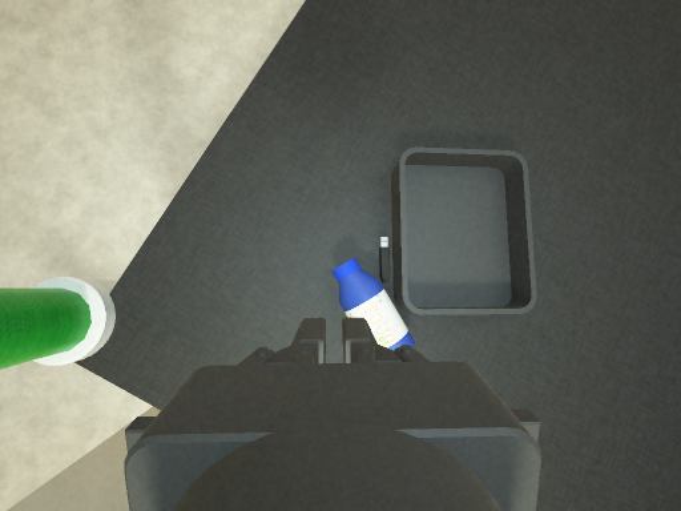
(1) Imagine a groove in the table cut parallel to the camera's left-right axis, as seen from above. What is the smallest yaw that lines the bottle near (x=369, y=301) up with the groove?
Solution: 60 deg
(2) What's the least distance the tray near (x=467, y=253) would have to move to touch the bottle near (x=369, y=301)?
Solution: 0.9cm
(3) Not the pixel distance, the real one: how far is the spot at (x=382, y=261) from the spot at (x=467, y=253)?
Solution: 10.8cm
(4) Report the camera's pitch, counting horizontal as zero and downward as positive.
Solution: 82 deg
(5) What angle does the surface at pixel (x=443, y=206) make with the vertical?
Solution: 90 deg
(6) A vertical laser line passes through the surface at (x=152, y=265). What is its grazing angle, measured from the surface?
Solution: 90 deg
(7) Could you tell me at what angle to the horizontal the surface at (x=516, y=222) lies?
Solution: 90 deg
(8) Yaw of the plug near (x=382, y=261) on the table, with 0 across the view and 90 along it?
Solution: 88 deg
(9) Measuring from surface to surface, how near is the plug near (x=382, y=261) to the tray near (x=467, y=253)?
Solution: 0.6cm
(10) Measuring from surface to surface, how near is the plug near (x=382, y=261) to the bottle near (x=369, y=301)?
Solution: 1.0cm
